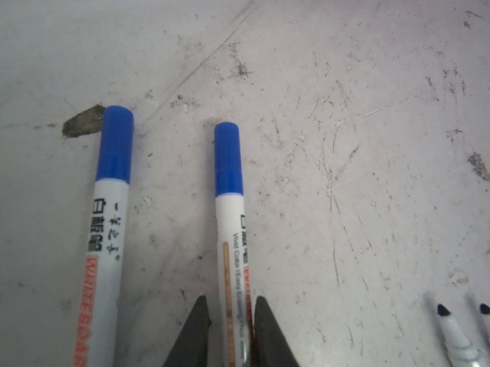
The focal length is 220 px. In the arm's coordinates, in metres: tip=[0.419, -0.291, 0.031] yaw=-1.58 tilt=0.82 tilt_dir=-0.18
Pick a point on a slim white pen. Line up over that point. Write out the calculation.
Slim white pen: pixel (468, 363)
Where the gripper would land: (234, 308)
Gap right in the image ≈ 0.119 m
Gap up in the image ≈ -0.028 m
Image right, in the arm's axes = (cos(yaw), sin(yaw)) = (cos(-1.58), sin(-1.58)) = (-0.009, -1.000)
Image up, in the arm's axes = (-sin(yaw), cos(yaw)) = (1.000, -0.009)
Move = gap right * image right + gap up * image up = 0.119 * (-0.009, -1.000) + (-0.028) * (1.000, -0.009) = (-0.029, -0.119) m
Goal = tip + move = (0.419, -0.291) + (-0.029, -0.119) = (0.390, -0.410) m
Distance to move = sqrt((-0.029)^2 + (-0.119)^2) = 0.122 m
Already lined up (within 0.02 m)? 0.122 >= 0.02, so no
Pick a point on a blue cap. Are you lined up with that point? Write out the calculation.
Blue cap: pixel (115, 150)
Where the gripper would land: (234, 308)
Gap right in the image ≈ -0.057 m
Gap up in the image ≈ 0.063 m
Image right, in the arm's axes = (cos(yaw), sin(yaw)) = (cos(-1.58), sin(-1.58)) = (-0.009, -1.000)
Image up, in the arm's axes = (-sin(yaw), cos(yaw)) = (1.000, -0.009)
Move = gap right * image right + gap up * image up = -0.057 * (-0.009, -1.000) + 0.063 * (1.000, -0.009) = (0.064, 0.056) m
Goal = tip + move = (0.419, -0.291) + (0.064, 0.056) = (0.483, -0.235) m
Distance to move = sqrt(0.064^2 + 0.056^2) = 0.085 m
Lined up (within 0.02 m)? 0.085 >= 0.02, so no
